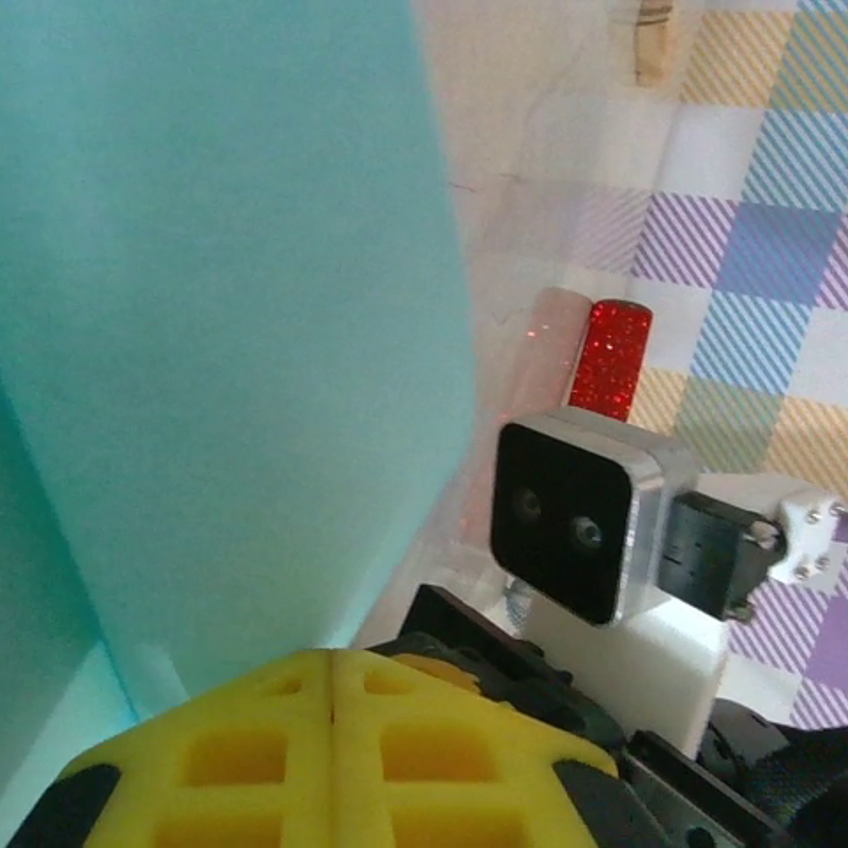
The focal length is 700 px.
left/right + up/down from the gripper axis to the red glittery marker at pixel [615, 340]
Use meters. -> right 0.191; down 0.076
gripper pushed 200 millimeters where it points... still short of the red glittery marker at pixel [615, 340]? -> yes
